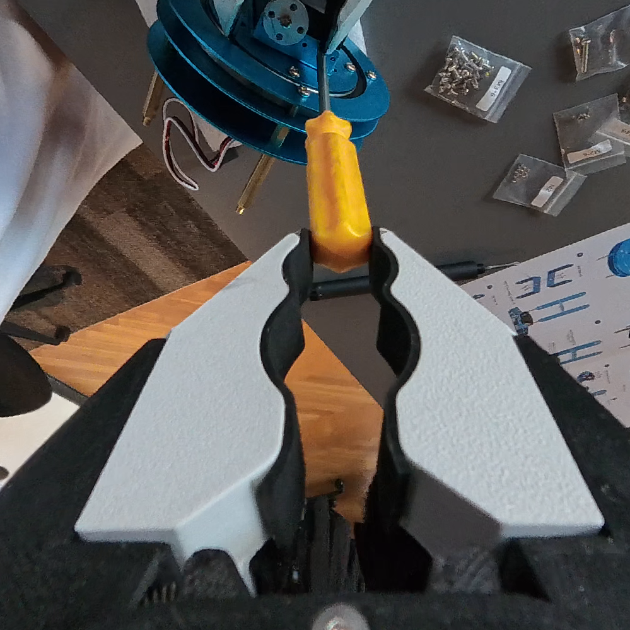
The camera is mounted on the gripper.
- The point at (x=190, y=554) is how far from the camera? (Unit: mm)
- 66 mm
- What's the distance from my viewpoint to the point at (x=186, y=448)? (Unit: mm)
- 77 mm
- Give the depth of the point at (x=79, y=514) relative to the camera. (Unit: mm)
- 70 mm
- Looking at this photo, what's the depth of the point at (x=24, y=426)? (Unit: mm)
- 2448 mm
